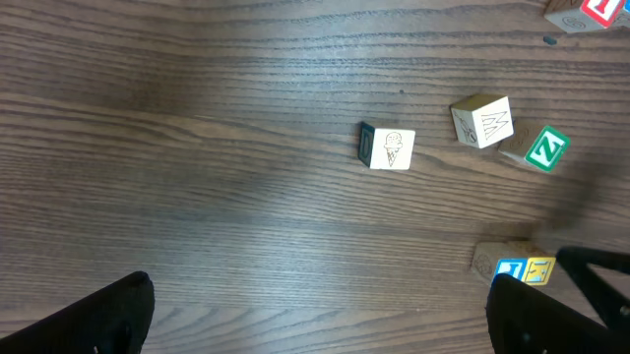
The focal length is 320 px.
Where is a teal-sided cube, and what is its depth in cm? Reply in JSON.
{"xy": [536, 146], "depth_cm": 24.5}
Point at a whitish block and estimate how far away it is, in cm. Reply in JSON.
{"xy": [482, 116], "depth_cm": 23.0}
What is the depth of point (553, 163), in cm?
25.3
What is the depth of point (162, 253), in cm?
25.2
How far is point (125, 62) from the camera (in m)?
0.20
